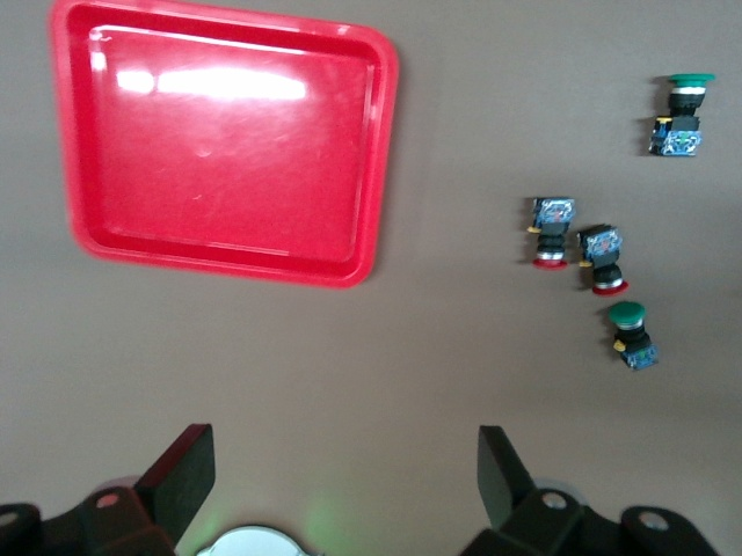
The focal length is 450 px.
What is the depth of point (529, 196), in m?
0.500
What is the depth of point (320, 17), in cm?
44.3
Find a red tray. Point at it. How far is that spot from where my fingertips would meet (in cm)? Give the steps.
Where the fingertips would meet: at (346, 452), depth ≈ 16.4 cm
Red tray: at (225, 132), depth ≈ 47.8 cm
Forward = object depth − fingertip depth = 47.8 − 16.4 = 31.4 cm
Right of the fingertips ≈ -14.9 cm
Down from the fingertips ≈ -22.3 cm
Straight-line distance = √(forward² + right² + down²) = √(31.4² + (-14.9)² + (-22.3)²) = 41.3 cm
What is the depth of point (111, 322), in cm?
55.6
